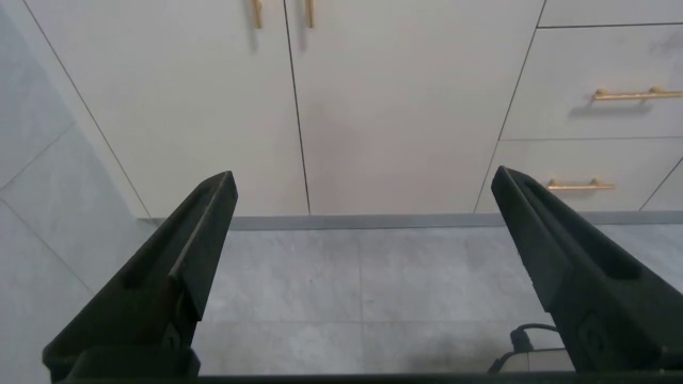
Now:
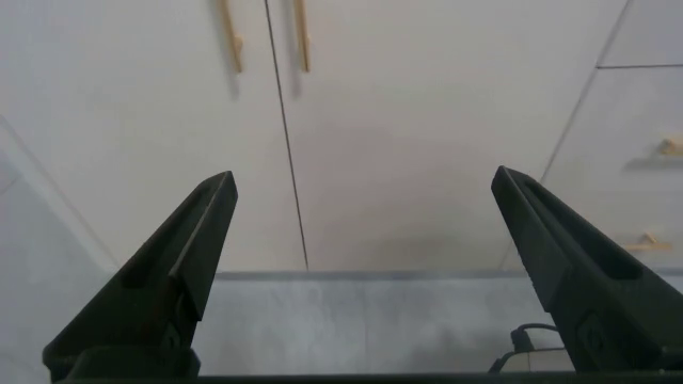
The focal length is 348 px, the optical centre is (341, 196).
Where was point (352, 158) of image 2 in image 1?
[346, 105]
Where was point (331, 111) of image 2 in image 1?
[329, 62]
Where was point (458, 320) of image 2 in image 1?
[440, 260]
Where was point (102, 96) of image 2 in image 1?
[151, 49]
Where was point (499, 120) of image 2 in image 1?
[462, 70]
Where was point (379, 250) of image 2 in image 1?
[370, 194]
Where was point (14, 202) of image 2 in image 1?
[72, 142]
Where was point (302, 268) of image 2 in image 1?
[305, 213]
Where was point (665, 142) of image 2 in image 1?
[597, 90]
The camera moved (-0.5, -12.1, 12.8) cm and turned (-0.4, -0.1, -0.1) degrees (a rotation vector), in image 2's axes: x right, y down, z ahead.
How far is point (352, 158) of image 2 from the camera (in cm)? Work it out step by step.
Match in image 1: (346, 105)
Lens distortion: small
Without the rotation = (346, 105) rotated by (0.4, 0.1, 0.1) degrees = (347, 102)
Parallax in y = 102 - 158 = -56 px
Pixels from centre = 102 - 196 = -94 px
Depth = (focal length · move down - pixels from centre · move ahead) / parallax = (348 · (-12.1) - (-94) · 12.8) / (-56) = (-4210.8 - (-1203.2)) / (-56) = -3007.6 / (-56) = 53.7 cm
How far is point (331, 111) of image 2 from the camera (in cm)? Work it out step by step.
Match in image 1: (329, 62)
Lens distortion: small
Without the rotation = (329, 62) rotated by (0.4, 0.1, 0.1) degrees = (330, 59)
Parallax in y = 59 - 111 = -52 px
Pixels from centre = 59 - 196 = -137 px
Depth = (focal length · move down - pixels from centre · move ahead) / parallax = (348 · (-12.1) - (-137) · 12.8) / (-52) = (-4210.8 - (-1753.6)) / (-52) = -2457.2 / (-52) = 47.3 cm
